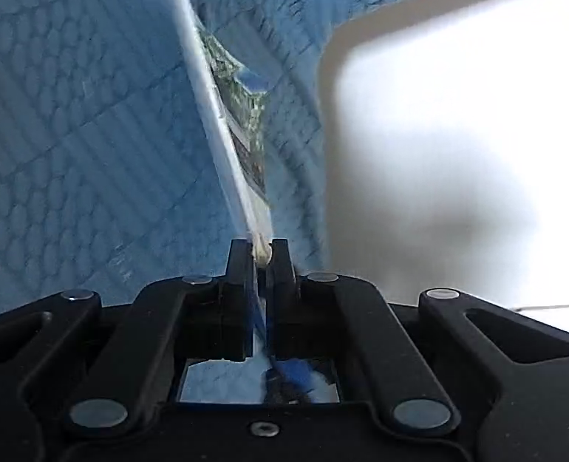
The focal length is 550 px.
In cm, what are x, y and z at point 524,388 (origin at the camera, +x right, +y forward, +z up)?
(3.2, 6.7, -2.2)

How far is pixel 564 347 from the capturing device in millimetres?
80

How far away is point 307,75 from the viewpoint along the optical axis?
0.377 m

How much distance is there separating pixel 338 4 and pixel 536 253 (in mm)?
253

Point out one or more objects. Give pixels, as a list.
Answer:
- thin notebook (225, 113)

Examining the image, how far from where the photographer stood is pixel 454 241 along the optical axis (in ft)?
1.490

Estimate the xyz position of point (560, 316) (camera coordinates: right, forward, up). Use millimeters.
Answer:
(218, 399, -77)

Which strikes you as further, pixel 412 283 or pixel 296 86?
pixel 412 283

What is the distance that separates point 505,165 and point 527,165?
19 mm

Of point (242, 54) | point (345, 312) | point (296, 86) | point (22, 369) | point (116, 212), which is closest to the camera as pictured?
point (22, 369)

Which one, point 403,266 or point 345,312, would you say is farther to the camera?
point 403,266

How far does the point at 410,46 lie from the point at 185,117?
28.9 cm

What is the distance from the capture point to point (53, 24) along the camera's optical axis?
20.9 cm

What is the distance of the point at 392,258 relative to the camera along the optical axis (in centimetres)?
48.7

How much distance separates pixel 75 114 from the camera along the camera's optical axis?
0.220 m

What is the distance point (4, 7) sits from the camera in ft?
0.619

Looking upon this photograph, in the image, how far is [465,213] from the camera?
44.9 centimetres

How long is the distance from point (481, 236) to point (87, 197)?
1.079ft
